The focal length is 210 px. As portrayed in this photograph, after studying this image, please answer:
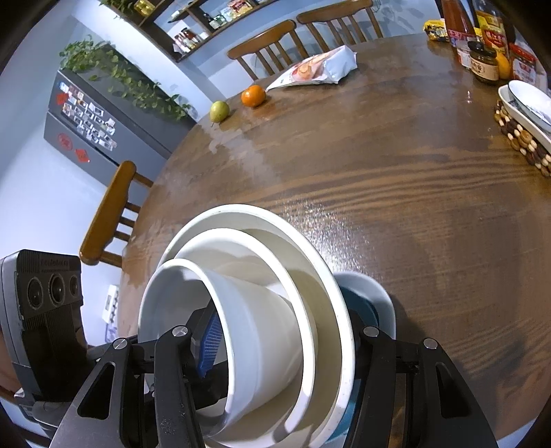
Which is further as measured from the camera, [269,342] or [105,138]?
[105,138]

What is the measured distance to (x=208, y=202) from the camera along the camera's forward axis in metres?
0.343

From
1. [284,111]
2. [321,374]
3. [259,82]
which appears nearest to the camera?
[321,374]

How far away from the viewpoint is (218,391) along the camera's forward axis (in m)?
0.074

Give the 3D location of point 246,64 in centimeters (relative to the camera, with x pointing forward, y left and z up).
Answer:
(91.5, 15.8, 97.6)

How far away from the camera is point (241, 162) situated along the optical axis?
345 mm

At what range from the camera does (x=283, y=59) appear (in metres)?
0.927

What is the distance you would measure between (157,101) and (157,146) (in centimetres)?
32.7

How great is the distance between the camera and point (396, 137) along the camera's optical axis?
200 millimetres

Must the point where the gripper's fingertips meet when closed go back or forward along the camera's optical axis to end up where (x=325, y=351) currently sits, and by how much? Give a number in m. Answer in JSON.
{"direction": "back", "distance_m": 0.055}

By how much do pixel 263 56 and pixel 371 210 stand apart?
1.265 meters

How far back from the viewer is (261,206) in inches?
10.47

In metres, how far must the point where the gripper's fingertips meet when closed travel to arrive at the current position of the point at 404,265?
0.106

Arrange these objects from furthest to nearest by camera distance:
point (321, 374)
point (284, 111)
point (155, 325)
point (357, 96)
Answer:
point (284, 111)
point (357, 96)
point (155, 325)
point (321, 374)

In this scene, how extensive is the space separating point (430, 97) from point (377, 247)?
251 mm

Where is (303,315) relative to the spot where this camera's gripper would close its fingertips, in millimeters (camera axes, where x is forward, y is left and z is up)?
(-61, -9, 9)

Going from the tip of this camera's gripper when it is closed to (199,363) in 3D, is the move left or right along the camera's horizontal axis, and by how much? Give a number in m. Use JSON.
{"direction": "left", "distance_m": 0.031}

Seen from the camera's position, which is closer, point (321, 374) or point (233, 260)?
point (321, 374)

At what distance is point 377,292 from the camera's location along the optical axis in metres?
0.131

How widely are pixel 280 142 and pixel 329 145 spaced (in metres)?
0.093

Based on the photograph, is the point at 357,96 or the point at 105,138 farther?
the point at 105,138

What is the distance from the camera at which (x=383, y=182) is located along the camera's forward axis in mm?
188

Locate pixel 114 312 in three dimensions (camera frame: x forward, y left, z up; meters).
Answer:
(1.166, 1.178, -0.569)

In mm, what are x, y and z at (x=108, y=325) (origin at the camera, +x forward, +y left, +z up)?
(1193, 1314, -717)

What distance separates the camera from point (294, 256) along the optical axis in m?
0.096

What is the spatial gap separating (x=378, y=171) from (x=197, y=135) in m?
0.579

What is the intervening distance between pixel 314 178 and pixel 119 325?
50.1cm
